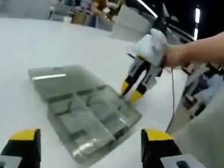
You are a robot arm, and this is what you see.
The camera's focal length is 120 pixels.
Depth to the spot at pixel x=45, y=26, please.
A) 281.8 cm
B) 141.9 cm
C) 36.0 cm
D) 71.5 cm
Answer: D) 71.5 cm
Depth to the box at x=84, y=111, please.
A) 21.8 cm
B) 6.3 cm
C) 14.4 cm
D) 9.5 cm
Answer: A) 21.8 cm
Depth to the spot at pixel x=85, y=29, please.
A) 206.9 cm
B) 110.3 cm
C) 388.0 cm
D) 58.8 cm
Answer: B) 110.3 cm
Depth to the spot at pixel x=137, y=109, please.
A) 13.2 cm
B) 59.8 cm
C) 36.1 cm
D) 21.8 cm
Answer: C) 36.1 cm
